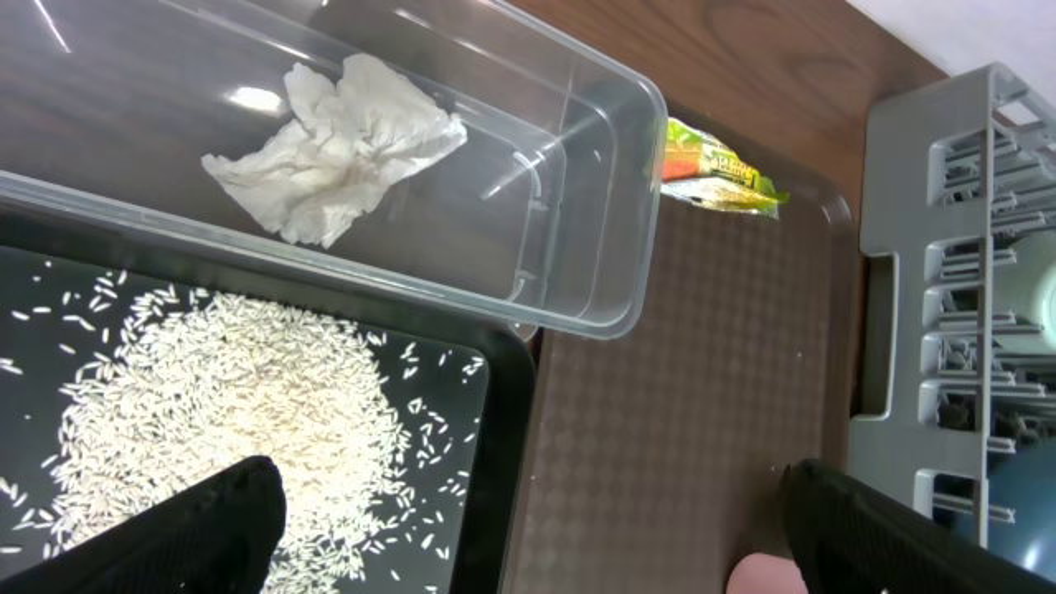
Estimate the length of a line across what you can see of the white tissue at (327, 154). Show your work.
True size ≈ 10.1 cm
Edges: (260, 223), (404, 78)
Size in pixels = sqrt((404 - 260)^2 + (223 - 78)^2) = 204 px
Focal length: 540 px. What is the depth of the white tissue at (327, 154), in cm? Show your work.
Depth = focal length * true size / size in pixels = 540 * 10.1 / 204 = 26.7 cm
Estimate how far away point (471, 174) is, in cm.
32.3
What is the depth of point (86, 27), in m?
0.245
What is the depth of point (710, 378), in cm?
40.3
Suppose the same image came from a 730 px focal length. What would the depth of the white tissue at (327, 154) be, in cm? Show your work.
Depth = focal length * true size / size in pixels = 730 * 10.1 / 204 = 36.1 cm
